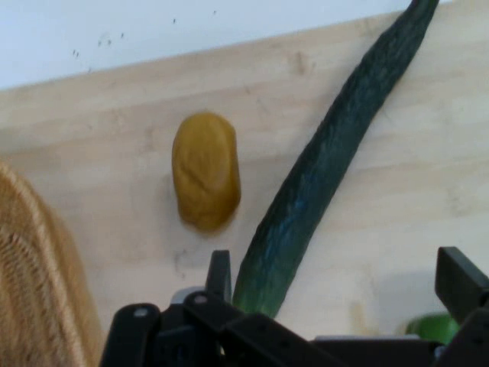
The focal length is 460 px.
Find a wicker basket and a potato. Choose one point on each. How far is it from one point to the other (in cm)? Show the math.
Wicker basket: pixel (38, 284), depth: about 38.2 cm
Potato: pixel (205, 172), depth: about 33.6 cm
Gap in the image plane: about 16.7 cm
Depth gap = 38.2 - 33.6 = 4.6 cm
Total distance = sqrt(gap in the image plane^2 + depth gap^2) = sqrt(16.7^2 + 4.6^2) = 17.3 cm
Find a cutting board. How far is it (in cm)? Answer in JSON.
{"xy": [428, 222], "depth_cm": 35.4}
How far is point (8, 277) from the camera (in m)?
0.391
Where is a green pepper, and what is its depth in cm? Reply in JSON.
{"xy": [428, 326], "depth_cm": 28.4}
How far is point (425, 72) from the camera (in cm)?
39.6
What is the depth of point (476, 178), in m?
0.359
